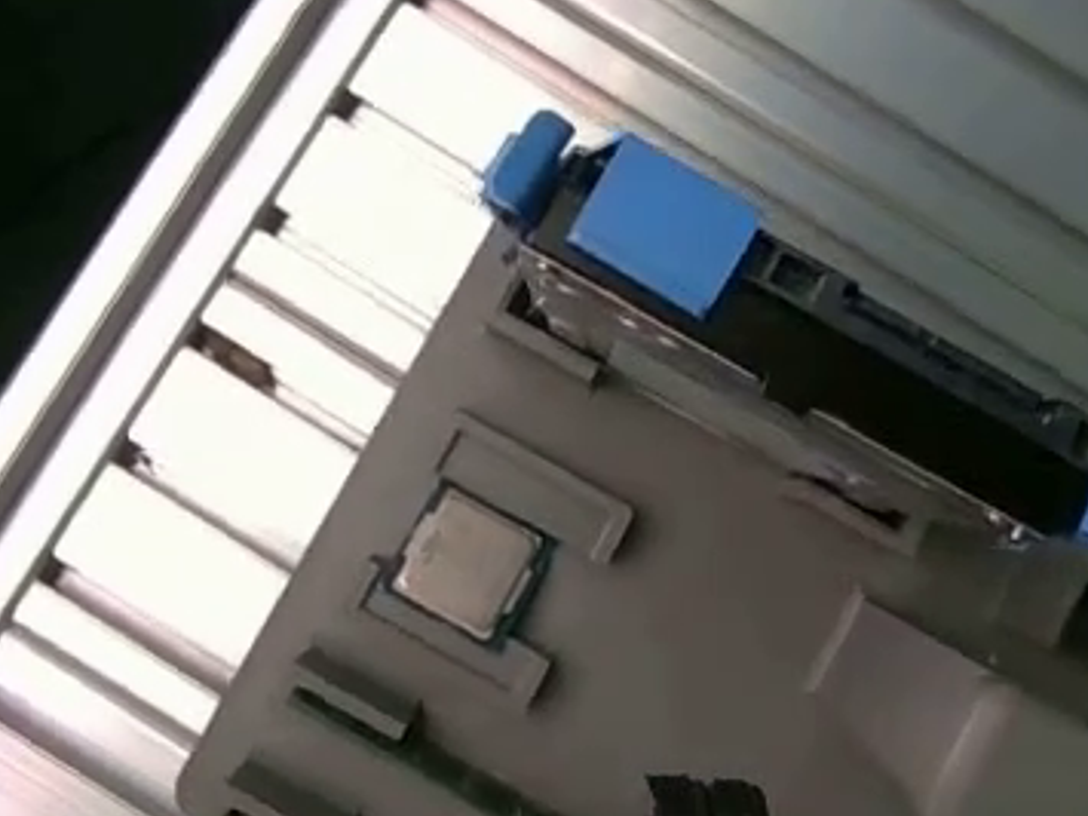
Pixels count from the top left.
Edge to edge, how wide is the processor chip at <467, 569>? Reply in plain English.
Maybe 3.4 cm.
